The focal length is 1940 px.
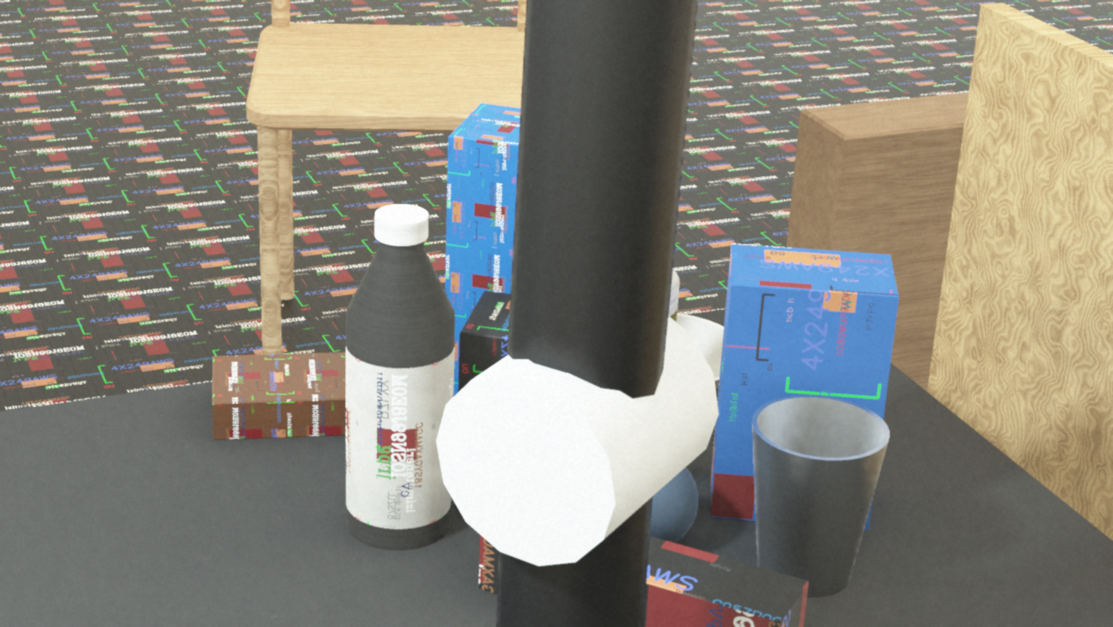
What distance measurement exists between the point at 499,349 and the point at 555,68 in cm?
37.1

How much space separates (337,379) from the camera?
1285mm

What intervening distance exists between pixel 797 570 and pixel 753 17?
3807mm

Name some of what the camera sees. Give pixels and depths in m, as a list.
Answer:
- box [796, 348]: 1.144 m
- bottle [397, 390]: 1.103 m

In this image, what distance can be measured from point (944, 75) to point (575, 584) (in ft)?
12.183

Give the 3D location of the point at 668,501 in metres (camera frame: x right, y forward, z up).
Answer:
(0.065, 1.127, -0.109)

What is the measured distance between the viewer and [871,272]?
1.154 meters

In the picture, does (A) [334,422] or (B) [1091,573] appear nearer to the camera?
(B) [1091,573]

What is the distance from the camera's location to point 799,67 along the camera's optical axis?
4.448m

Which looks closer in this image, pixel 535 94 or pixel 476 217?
pixel 535 94

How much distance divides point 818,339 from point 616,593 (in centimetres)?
29.5

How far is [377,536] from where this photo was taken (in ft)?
3.758

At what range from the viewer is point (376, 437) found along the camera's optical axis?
111.8cm

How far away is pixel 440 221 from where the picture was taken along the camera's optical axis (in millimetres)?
3511

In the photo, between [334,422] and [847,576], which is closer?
[847,576]

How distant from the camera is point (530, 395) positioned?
840mm

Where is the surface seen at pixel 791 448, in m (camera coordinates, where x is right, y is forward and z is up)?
(0.139, 1.146, -0.080)

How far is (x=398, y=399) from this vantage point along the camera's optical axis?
1105 millimetres
